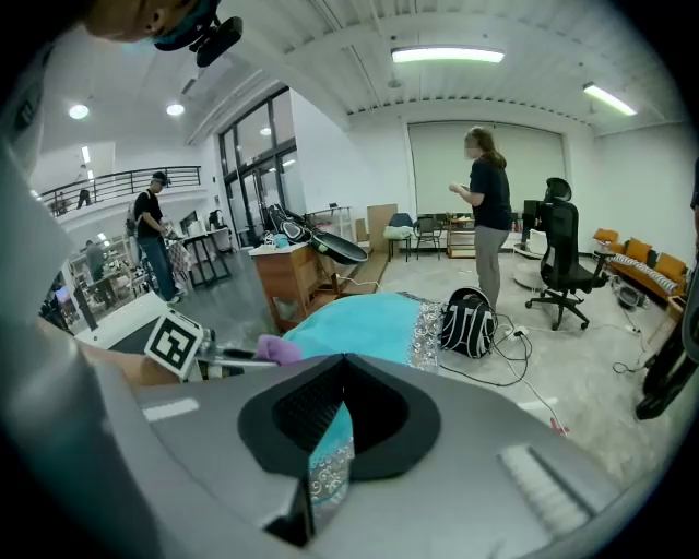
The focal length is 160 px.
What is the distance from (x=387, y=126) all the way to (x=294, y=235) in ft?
10.041

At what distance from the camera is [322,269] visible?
139.2cm

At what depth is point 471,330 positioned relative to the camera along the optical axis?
800 millimetres

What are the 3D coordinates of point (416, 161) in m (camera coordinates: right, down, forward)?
(1.363, -2.126, 2.661)

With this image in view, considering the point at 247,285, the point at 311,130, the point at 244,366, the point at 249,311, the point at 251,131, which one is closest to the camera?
the point at 244,366

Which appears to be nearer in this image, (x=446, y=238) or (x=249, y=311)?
(x=249, y=311)

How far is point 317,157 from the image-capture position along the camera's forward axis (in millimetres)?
3168

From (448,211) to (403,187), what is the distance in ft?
3.264

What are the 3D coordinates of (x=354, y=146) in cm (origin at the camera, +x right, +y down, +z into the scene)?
(18.4, -251.0, 283.6)

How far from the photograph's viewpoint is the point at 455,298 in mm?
1034

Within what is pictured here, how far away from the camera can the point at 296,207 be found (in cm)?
409.3

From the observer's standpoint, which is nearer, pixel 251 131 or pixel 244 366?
pixel 244 366

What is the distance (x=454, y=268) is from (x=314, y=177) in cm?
333.4

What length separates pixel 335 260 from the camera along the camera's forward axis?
3.898ft

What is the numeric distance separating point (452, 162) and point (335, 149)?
232.4 cm

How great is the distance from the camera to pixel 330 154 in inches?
120.21

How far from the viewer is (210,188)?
4569mm
